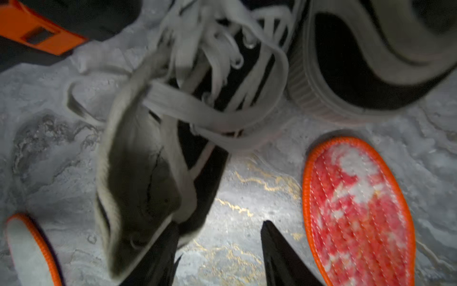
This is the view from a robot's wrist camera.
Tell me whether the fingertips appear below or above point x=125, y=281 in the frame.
Above.
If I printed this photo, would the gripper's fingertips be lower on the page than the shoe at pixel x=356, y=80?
Yes.
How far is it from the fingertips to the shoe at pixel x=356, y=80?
About 101 millimetres.
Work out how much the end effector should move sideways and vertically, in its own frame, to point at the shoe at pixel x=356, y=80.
63 millimetres right, 77 millimetres up.
